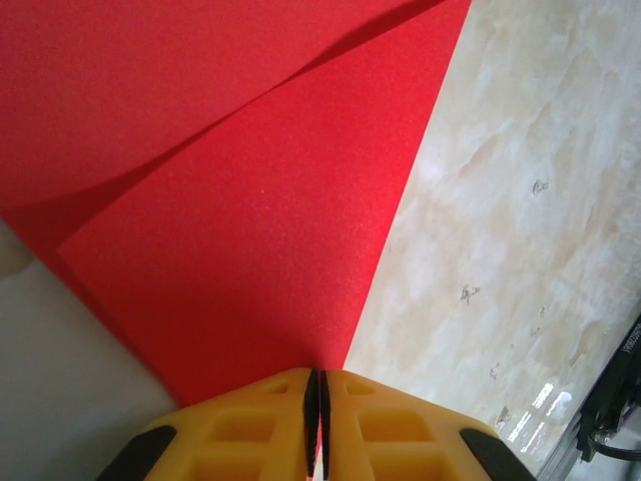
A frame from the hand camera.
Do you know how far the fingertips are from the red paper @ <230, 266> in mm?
41 mm
